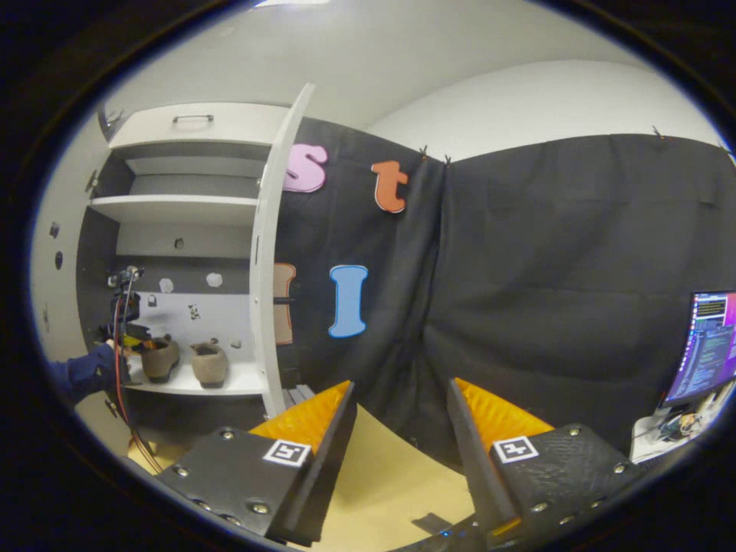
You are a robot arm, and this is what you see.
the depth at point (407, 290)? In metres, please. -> 1.148 m.
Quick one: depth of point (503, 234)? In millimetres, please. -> 935 mm.
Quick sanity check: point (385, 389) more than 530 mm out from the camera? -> Yes.
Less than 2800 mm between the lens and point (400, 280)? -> Yes.
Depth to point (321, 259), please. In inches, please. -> 36.6 in.
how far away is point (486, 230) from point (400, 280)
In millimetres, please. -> 486 mm.
